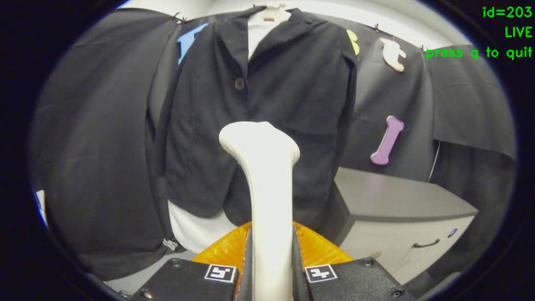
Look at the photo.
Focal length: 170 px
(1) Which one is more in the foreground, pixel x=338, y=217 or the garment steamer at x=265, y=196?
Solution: The garment steamer at x=265, y=196.
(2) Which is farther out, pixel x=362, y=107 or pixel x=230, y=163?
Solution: Pixel x=362, y=107.
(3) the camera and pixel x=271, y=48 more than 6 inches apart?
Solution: Yes.
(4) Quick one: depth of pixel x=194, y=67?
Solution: Roughly 11.9 inches.
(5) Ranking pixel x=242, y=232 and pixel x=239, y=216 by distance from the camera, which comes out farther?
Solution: Pixel x=239, y=216.
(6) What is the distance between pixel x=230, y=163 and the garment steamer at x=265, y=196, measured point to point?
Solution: Roughly 7.1 inches.
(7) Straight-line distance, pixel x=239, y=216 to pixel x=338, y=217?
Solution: Roughly 7.3 inches.
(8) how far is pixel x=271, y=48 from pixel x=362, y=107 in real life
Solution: Roughly 24.9 inches.
